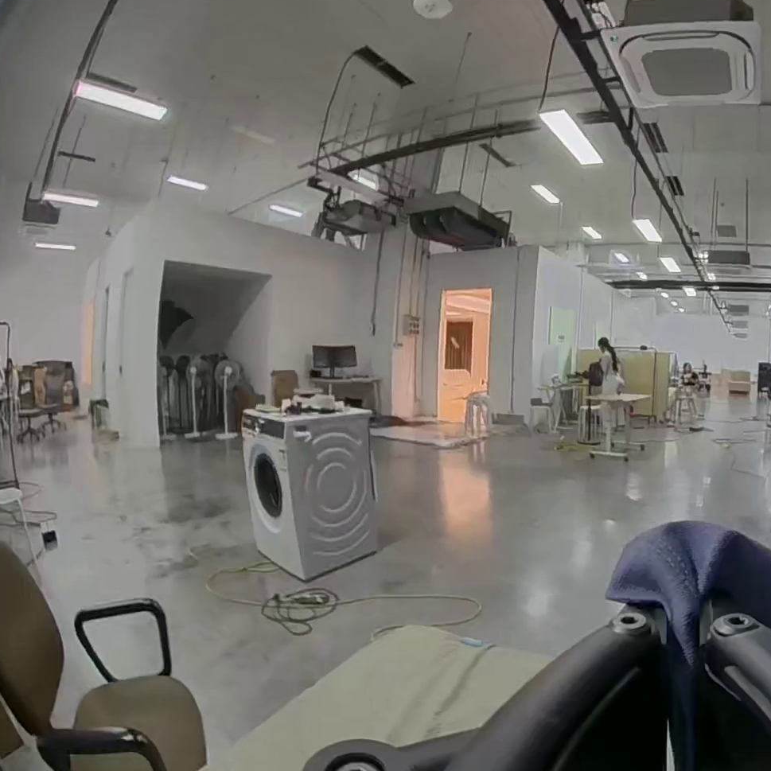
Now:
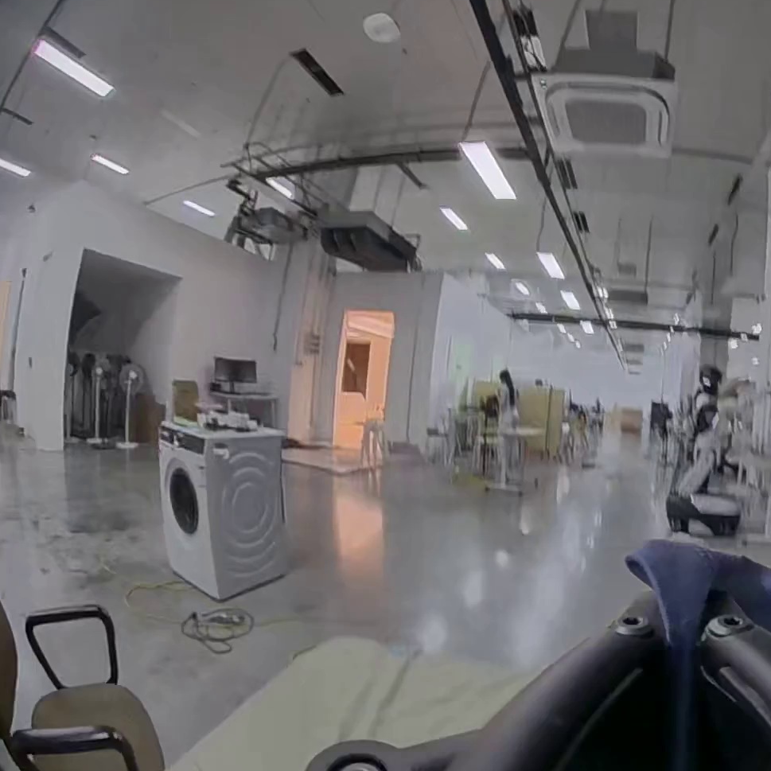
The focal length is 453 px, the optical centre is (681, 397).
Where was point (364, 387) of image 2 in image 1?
[468, 362]
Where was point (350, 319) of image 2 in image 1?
[448, 298]
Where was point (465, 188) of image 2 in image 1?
[550, 158]
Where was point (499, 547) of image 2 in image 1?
[604, 514]
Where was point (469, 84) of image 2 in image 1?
[540, 55]
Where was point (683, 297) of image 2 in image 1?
out of view
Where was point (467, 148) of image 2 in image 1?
[546, 117]
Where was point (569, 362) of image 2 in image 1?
[673, 327]
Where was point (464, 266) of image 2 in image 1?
[560, 240]
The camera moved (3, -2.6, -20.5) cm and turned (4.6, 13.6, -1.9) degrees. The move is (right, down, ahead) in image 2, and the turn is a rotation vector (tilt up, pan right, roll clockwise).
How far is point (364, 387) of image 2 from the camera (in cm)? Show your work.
Same point in image 1: (468, 362)
Lens distortion: too large to triangulate
Depth ≈ 623.0 cm
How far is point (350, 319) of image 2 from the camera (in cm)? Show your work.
Same point in image 1: (448, 298)
Lens distortion: too large to triangulate
Depth ≈ 612.4 cm
